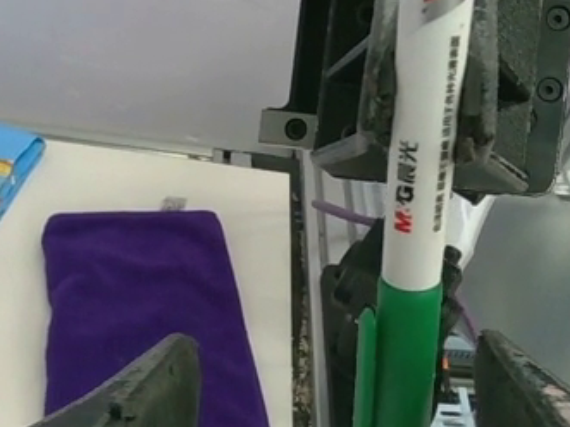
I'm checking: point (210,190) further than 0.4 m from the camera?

Yes.

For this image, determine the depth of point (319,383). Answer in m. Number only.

0.586

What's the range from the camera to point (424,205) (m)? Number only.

0.115

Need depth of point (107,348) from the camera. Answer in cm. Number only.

54.9

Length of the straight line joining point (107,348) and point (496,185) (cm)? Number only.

43.3

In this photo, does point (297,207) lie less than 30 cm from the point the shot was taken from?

No.

